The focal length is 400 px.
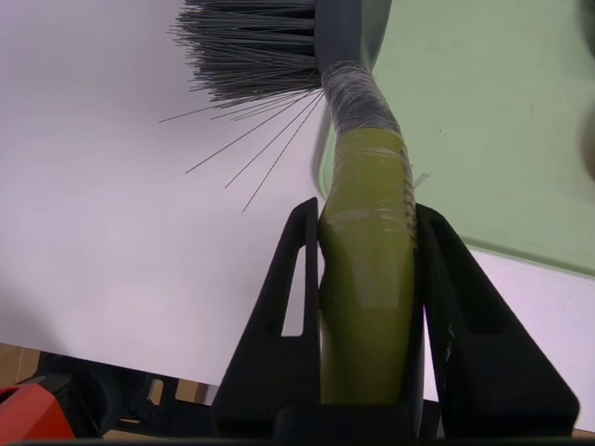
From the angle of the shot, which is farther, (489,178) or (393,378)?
(489,178)

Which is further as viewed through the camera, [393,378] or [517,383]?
[393,378]

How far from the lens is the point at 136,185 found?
1.084 ft

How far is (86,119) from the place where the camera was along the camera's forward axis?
325 millimetres

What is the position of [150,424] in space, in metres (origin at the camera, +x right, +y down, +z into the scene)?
(-0.166, 0.229, 0.466)

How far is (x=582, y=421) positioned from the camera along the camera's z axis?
349 millimetres

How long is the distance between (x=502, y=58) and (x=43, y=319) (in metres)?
0.432

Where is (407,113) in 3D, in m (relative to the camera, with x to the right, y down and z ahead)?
(0.090, -0.089, 0.318)

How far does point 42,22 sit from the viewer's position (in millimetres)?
318

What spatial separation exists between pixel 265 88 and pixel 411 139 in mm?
174

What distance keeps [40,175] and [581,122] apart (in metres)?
0.444

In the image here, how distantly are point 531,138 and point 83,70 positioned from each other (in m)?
0.363

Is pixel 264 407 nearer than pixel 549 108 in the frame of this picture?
Yes

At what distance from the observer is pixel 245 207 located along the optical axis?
33.1cm

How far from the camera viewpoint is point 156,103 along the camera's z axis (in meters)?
0.323

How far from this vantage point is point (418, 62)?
313 mm

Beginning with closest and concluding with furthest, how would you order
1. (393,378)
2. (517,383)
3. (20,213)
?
1. (517,383)
2. (393,378)
3. (20,213)

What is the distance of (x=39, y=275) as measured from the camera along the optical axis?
33.9 centimetres

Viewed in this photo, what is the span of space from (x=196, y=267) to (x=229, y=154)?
9.7 cm

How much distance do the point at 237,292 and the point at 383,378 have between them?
25.8 centimetres

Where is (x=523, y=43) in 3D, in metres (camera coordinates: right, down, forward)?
(0.185, -0.147, 0.310)

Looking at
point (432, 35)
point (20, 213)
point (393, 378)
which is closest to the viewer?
point (393, 378)

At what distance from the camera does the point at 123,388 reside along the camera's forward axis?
400 mm
